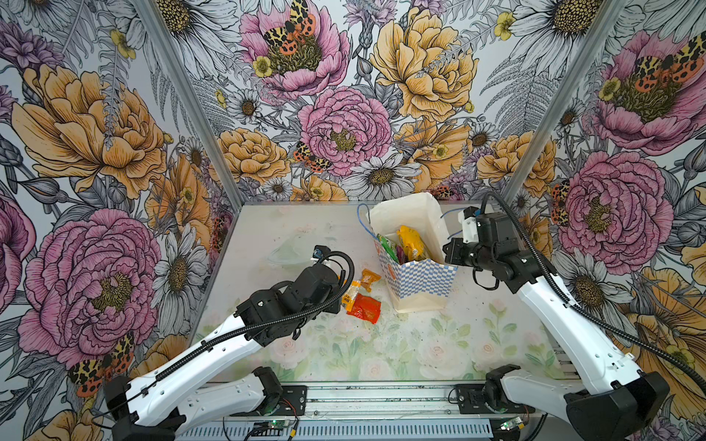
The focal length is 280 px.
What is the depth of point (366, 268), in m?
1.02
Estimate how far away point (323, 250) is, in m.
0.61
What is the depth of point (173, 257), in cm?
83.2
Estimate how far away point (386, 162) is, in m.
1.11
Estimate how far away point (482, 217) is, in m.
0.59
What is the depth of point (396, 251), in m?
0.98
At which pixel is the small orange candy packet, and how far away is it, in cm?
(368, 277), 97.5 cm
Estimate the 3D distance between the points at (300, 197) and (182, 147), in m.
0.49
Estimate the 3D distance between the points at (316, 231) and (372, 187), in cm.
30.9
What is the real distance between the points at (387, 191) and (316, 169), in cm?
32.0
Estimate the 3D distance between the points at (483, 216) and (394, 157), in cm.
57.6
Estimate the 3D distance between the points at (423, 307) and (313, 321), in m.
0.36
